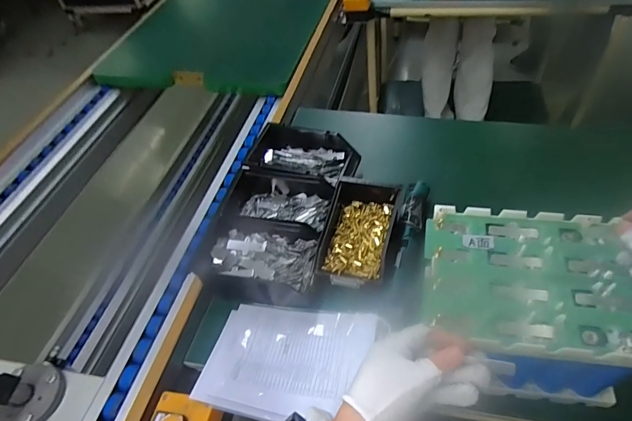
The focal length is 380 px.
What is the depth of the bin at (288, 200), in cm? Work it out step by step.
Edges: (233, 188), (330, 209)
Real size ≈ 16.9 cm
Size in pixels = √((330 − 233)² + (209 − 188)²) = 99 px
Depth = focal length × real size ÷ size in pixels = 380 × 16.9 ÷ 99 = 64.9 cm
